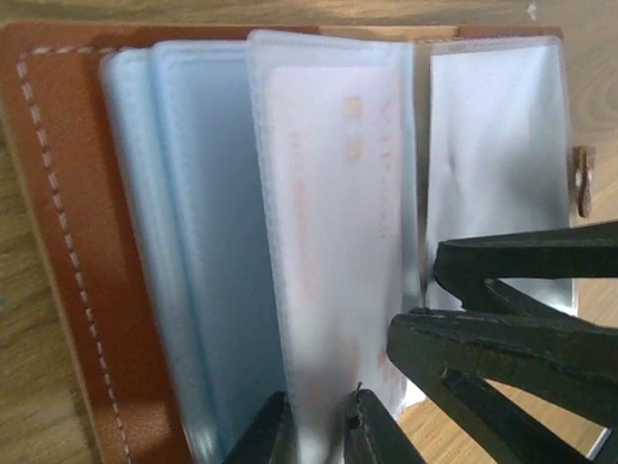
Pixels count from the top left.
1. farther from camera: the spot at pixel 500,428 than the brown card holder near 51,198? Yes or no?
yes
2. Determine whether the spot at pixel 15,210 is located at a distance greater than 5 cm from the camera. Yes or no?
yes
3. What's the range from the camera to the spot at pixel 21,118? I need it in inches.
2.7
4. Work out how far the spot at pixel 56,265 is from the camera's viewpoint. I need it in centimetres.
7.3
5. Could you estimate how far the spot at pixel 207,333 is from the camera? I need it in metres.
0.089
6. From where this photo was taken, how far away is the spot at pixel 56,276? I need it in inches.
2.9
